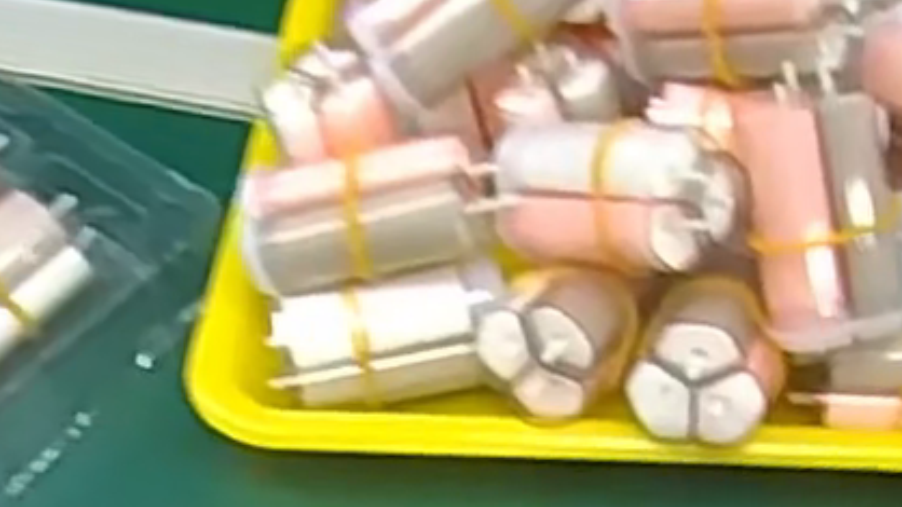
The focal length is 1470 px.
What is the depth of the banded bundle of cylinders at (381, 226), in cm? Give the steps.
Opposite edges: (240, 241), (489, 192)
Physical size ≈ 6.8 cm
Size in pixels = √((489 - 240)² + (241 - 192)²) = 254 px
Distance = focal length · physical size / size in pixels = 1470 · 6.8 / 254 = 39.4 cm
